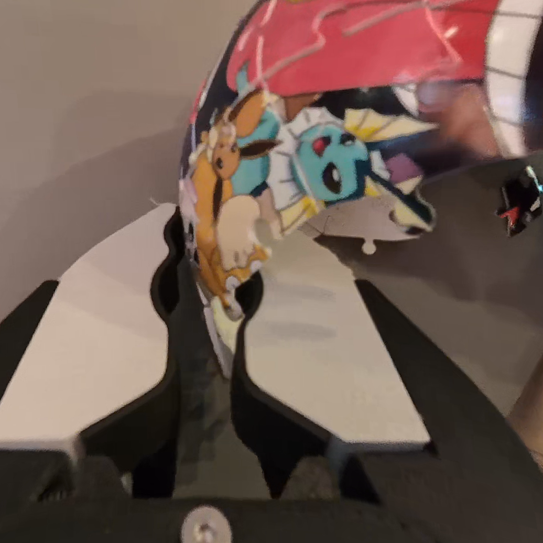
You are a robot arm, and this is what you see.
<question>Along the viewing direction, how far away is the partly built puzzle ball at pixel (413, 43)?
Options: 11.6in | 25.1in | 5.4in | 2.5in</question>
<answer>2.5in</answer>
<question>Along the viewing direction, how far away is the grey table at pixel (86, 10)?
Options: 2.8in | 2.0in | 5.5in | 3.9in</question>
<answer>5.5in</answer>
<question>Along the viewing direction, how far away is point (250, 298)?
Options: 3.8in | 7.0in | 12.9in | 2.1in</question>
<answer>3.8in</answer>
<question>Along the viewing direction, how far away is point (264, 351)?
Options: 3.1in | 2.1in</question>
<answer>3.1in</answer>
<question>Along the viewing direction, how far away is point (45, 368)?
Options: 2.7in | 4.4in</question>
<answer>2.7in</answer>
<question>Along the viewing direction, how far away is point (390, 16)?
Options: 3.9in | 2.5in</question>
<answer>2.5in</answer>
